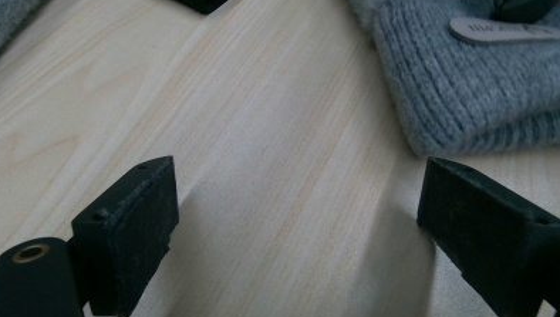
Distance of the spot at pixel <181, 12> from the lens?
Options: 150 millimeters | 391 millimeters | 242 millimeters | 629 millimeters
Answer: 150 millimeters
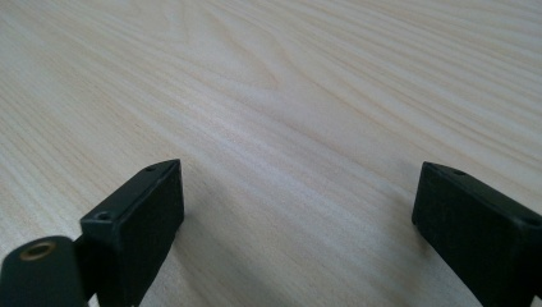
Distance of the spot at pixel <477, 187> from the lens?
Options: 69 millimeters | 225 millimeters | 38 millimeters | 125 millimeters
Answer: 69 millimeters
